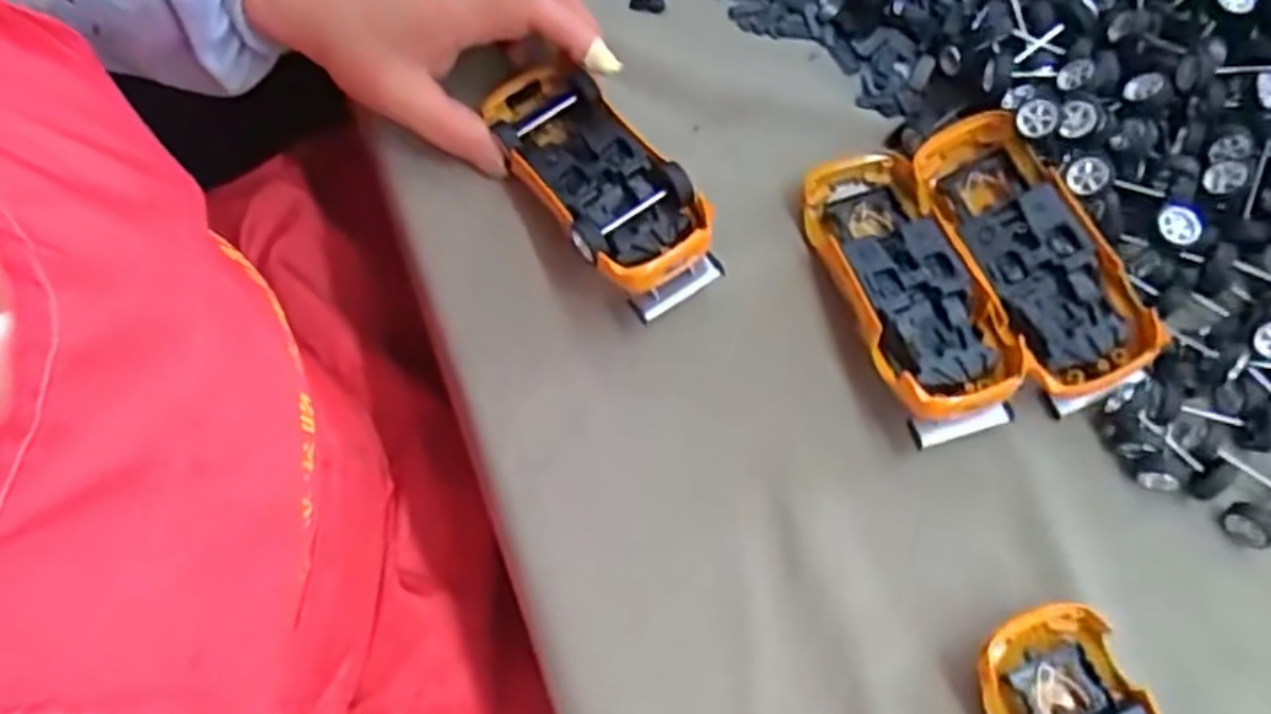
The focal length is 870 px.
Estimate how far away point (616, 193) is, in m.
0.37
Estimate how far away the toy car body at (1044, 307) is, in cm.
38.3
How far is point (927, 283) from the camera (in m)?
0.36
